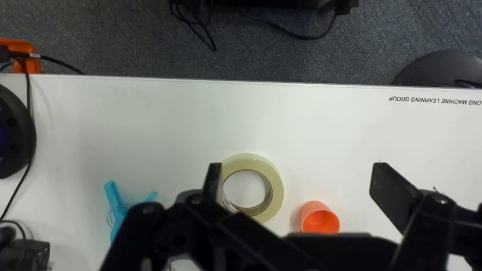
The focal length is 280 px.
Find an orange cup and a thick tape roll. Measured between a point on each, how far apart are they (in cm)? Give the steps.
Orange cup: at (320, 221), depth ≈ 46.4 cm
Thick tape roll: at (241, 162), depth ≈ 41.8 cm
Gap in the image plane ≈ 16.8 cm
Depth gap = 46.4 - 41.8 = 4.6 cm
Total distance = sqrt(gap in the image plane^2 + depth gap^2) = sqrt(16.8^2 + 4.6^2) = 17.4 cm
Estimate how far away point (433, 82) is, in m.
1.070
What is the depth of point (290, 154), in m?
0.442
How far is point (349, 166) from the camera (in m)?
0.447
